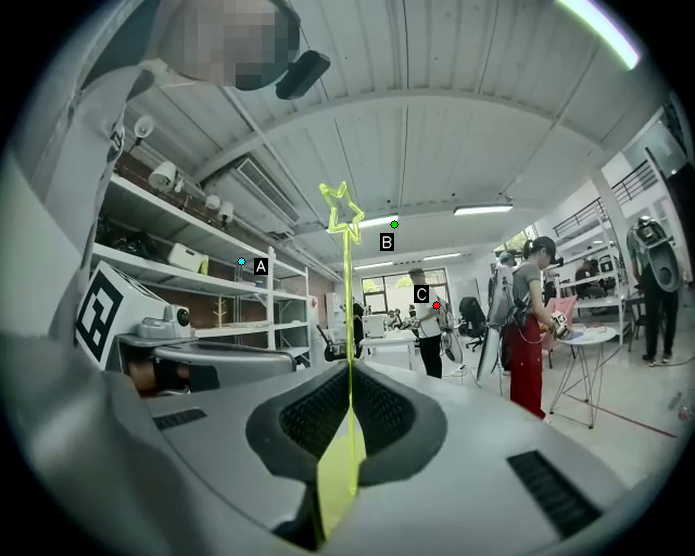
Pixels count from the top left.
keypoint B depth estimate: 11 feet
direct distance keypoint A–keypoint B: 10 feet
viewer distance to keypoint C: 6 feet
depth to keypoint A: 7 feet
